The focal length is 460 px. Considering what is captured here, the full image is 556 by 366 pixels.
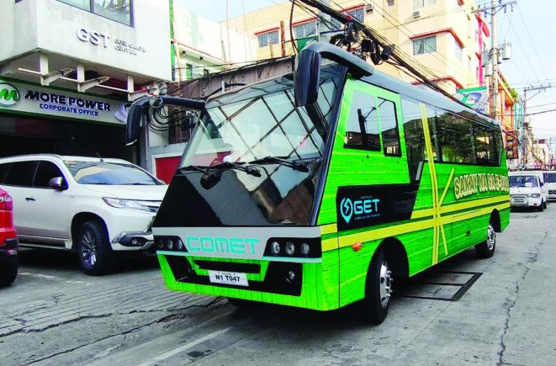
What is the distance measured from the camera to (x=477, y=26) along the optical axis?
3890cm

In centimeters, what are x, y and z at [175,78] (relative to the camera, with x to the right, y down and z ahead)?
(-412, -418, 1848)

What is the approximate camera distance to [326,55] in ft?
12.7

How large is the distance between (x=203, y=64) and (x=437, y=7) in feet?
52.8

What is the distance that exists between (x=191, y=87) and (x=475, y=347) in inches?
592

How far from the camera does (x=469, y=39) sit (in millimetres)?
35254

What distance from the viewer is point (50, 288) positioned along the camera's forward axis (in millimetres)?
6618

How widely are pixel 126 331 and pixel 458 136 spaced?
553cm

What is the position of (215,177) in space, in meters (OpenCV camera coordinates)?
(-0.62, -0.05, 4.55)

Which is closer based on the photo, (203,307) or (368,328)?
(368,328)

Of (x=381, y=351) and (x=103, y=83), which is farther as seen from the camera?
(x=103, y=83)

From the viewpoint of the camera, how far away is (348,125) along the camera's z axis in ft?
14.3

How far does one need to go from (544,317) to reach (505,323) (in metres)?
0.54

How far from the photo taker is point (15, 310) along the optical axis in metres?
5.46

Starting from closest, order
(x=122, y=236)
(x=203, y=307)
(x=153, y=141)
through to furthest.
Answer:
(x=203, y=307)
(x=122, y=236)
(x=153, y=141)

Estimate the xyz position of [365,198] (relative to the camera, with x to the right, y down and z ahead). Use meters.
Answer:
(0.85, 0.15, 4.46)

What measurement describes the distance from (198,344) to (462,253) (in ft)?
22.2

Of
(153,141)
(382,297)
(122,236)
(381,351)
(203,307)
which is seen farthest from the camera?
(153,141)

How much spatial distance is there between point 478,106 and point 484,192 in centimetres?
1788

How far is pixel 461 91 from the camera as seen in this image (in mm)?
26532

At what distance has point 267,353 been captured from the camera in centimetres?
401

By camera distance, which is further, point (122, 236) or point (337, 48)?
point (122, 236)

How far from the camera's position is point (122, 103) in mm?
16248
